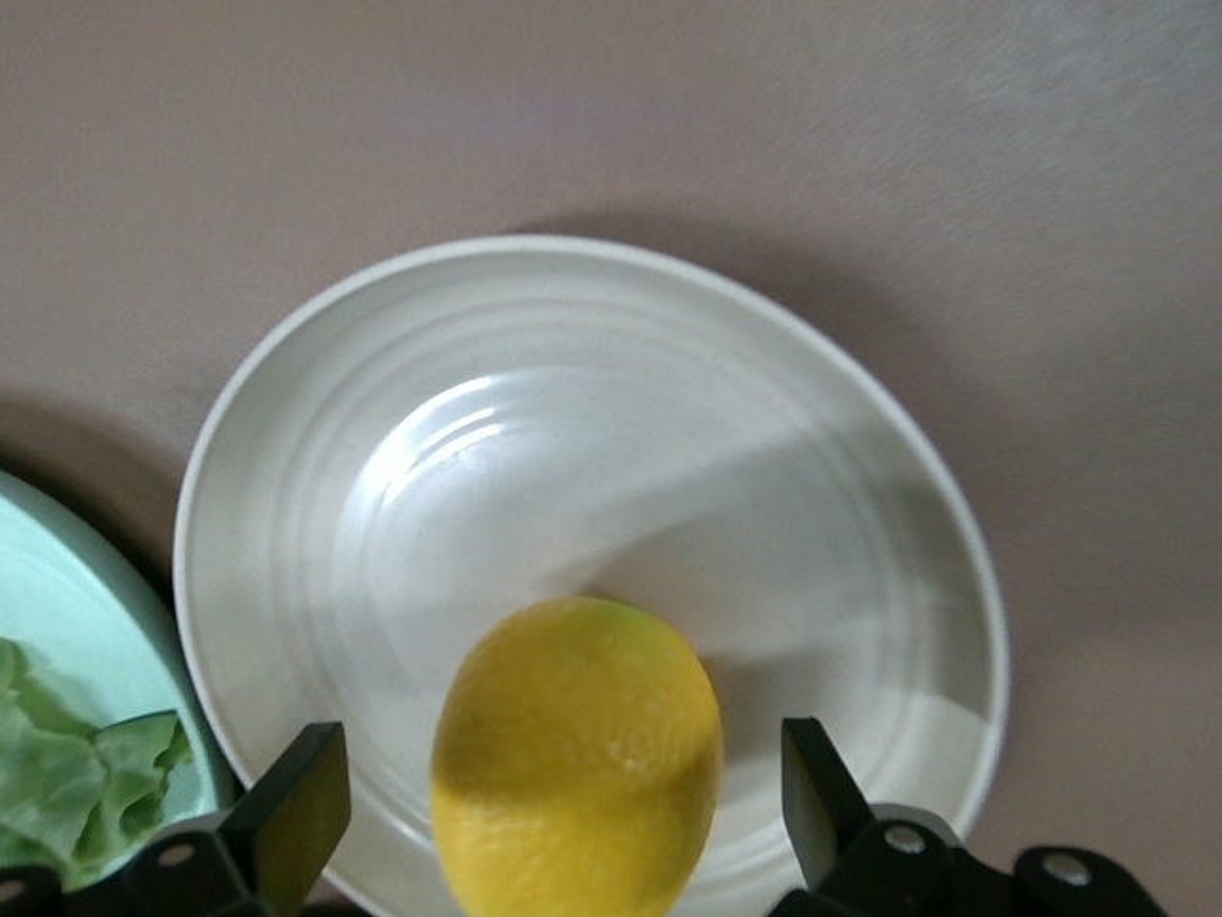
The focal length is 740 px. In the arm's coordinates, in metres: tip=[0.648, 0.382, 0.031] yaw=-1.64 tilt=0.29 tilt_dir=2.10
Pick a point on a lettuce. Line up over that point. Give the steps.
Lettuce: at (67, 784)
Spot straight below the gripper: (567, 730)
Offset right in the image ≈ -0.170 m
Offset up in the image ≈ -0.056 m
Image right, in the arm's axes = (cos(yaw), sin(yaw)) = (cos(-1.64), sin(-1.64)) = (-0.069, -0.998)
Image up, in the arm's axes = (-sin(yaw), cos(yaw)) = (0.998, -0.069)
Move = offset right * image right + offset up * image up = -0.170 * (-0.069, -0.998) + (-0.056) * (0.998, -0.069) = (-0.044, 0.174) m
Goal = tip + move = (0.648, 0.382) + (-0.044, 0.174) = (0.604, 0.556) m
Distance to move = sqrt((-0.044)^2 + 0.174^2) = 0.179 m
Lined up to begin with (within 0.02 m)? 0.179 >= 0.02, so no
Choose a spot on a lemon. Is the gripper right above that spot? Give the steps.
Lemon: at (575, 755)
Spot straight below the gripper: (567, 730)
Offset right in the image ≈ 0.008 m
Offset up in the image ≈ 0.012 m (measured parallel to the ground, though from here the point appears below the landing spot)
Image right, in the arm's axes = (cos(yaw), sin(yaw)) = (cos(-1.64), sin(-1.64)) = (-0.069, -0.998)
Image up, in the arm's axes = (-sin(yaw), cos(yaw)) = (0.998, -0.069)
Move = offset right * image right + offset up * image up = 0.008 * (-0.069, -0.998) + 0.012 * (0.998, -0.069) = (0.011, -0.009) m
Goal = tip + move = (0.648, 0.382) + (0.011, -0.009) = (0.659, 0.373) m
Distance to move = sqrt(0.011^2 + (-0.009)^2) = 0.014 m
Lined up (within 0.02 m)? 0.014 < 0.02, so yes
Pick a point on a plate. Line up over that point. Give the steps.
Plate: at (571, 430)
Spot straight below the gripper: (567, 730)
Offset right in the image ≈ -0.002 m
Offset up in the image ≈ 0.064 m
Image right, in the arm's axes = (cos(yaw), sin(yaw)) = (cos(-1.64), sin(-1.64)) = (-0.069, -0.998)
Image up, in the arm's axes = (-sin(yaw), cos(yaw)) = (0.998, -0.069)
Move = offset right * image right + offset up * image up = -0.002 * (-0.069, -0.998) + 0.064 * (0.998, -0.069) = (0.064, -0.002) m
Goal = tip + move = (0.648, 0.382) + (0.064, -0.002) = (0.712, 0.380) m
Distance to move = sqrt(0.064^2 + (-0.002)^2) = 0.064 m
Lined up to begin with (within 0.02 m)? 0.064 >= 0.02, so no
